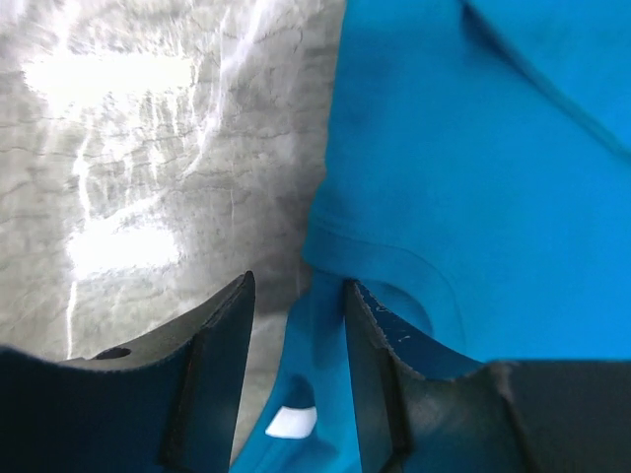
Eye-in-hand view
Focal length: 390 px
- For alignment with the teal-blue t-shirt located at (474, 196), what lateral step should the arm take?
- Right 72mm.
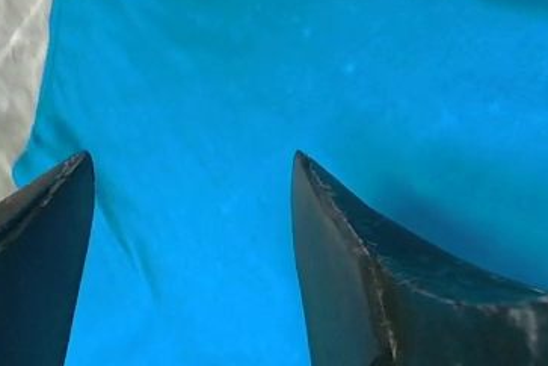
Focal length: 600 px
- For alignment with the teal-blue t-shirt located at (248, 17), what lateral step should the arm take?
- Right 18mm.
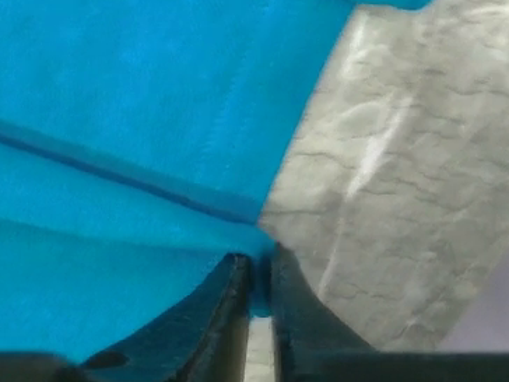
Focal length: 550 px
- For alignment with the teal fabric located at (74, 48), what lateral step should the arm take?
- Left 43mm.
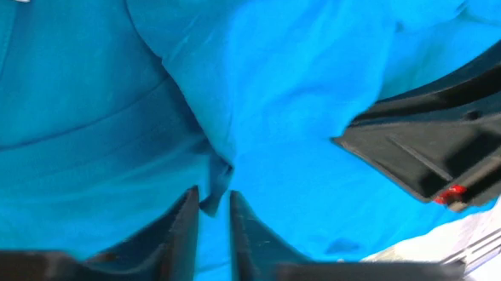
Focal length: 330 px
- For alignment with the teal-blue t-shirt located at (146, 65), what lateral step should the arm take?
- Left 34mm.
